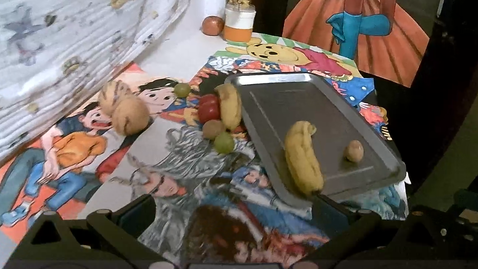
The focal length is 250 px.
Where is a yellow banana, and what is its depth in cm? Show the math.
Pixel: (302, 156)
Edge pixels: (285, 161), (316, 156)
Apparent size = sqrt((316 - 285)^2 + (161 - 156)^2) = 31 px
True size: about 3.6 cm
Depth = focal length * true size / apparent size = 250 * 3.6 / 31 = 29.0 cm
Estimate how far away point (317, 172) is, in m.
0.246
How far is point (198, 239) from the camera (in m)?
0.198
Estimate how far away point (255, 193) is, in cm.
25.0
